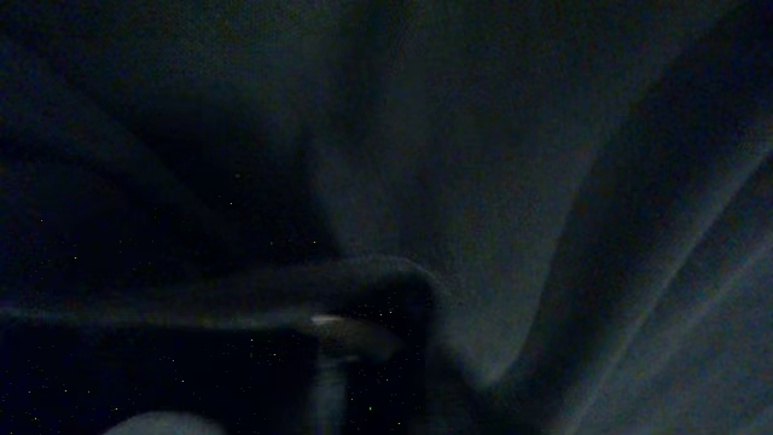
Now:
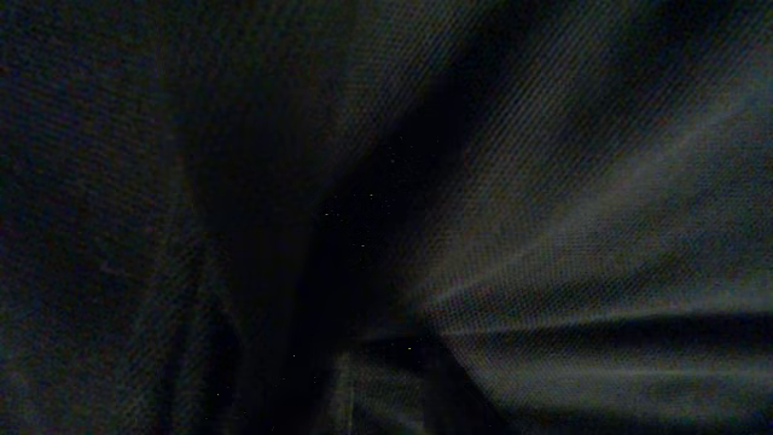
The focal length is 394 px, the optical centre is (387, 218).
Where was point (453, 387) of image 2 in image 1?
on the gripper
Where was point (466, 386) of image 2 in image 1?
on the gripper
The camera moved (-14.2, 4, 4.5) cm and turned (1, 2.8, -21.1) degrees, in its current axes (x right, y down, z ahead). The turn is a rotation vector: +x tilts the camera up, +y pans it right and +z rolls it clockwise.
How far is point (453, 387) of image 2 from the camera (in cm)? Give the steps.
In image 1: it moves with the camera, so can't triangulate
Estimated depth ~ 6.8 cm
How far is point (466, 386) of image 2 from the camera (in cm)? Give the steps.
In image 1: it moves with the camera, so can't triangulate
Estimated depth ~ 6.8 cm
